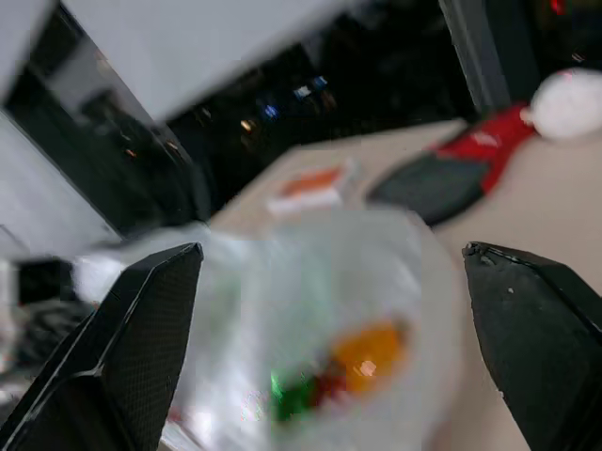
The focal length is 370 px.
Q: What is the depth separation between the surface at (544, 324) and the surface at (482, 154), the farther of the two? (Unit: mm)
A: Around 402 millimetres deeper.
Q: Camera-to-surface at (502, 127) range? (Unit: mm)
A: Estimated at 486 millimetres.
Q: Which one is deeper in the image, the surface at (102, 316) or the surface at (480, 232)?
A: The surface at (480, 232) is further away.
